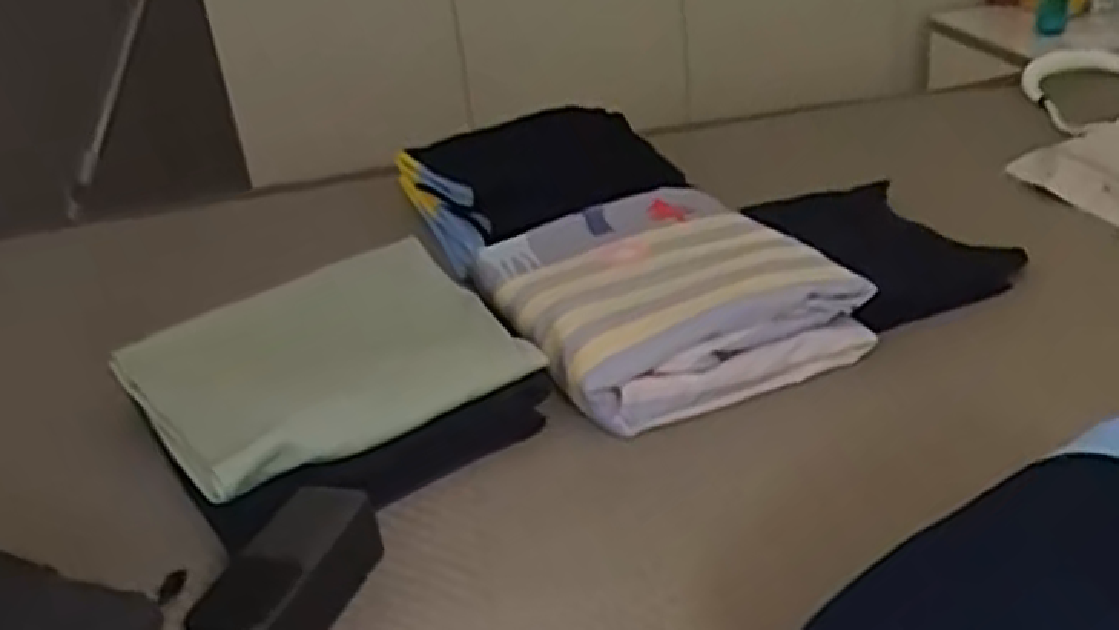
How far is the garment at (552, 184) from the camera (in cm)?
111.4
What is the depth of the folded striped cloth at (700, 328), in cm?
90.8
